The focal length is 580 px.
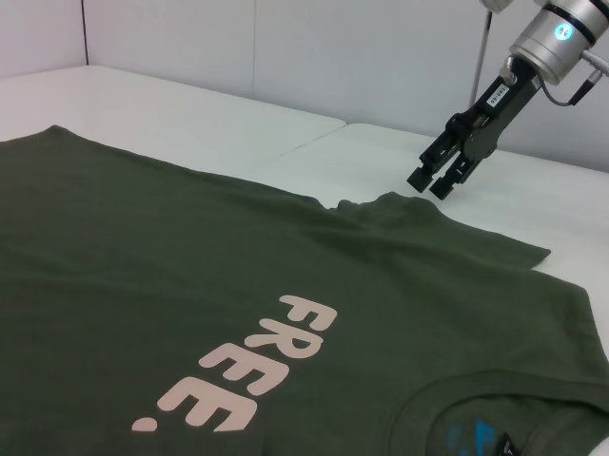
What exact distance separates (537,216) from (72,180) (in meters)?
0.49

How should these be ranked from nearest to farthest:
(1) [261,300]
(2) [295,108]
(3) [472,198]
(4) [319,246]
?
(1) [261,300] → (4) [319,246] → (3) [472,198] → (2) [295,108]

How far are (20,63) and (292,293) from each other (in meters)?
0.81

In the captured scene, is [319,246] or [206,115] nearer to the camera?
[319,246]

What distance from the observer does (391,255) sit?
496mm

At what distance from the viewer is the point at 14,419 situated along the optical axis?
1.022ft

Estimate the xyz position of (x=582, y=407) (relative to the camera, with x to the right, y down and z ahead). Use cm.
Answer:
(17.0, 10.5, 35.0)

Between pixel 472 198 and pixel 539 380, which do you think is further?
pixel 472 198

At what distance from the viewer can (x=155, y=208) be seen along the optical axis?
1.854 feet

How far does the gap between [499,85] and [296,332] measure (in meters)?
0.32

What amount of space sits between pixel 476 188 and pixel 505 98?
154 millimetres

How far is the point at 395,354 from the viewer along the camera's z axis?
1.256 feet

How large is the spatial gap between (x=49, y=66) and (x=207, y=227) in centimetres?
70.9

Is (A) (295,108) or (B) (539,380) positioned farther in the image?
(A) (295,108)

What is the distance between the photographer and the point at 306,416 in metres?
0.33

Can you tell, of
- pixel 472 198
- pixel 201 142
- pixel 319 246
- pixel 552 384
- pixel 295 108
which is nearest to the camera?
pixel 552 384

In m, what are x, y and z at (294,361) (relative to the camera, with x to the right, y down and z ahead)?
(-0.002, 0.083, 0.371)

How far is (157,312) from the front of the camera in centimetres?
41.0

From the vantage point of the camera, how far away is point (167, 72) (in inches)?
41.82

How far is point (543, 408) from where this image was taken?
0.35 metres

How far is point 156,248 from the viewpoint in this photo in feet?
1.62

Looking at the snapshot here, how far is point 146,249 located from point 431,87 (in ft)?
1.74

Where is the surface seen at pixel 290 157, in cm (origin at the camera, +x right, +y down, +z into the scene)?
(-0.9, -9.6, 73.8)
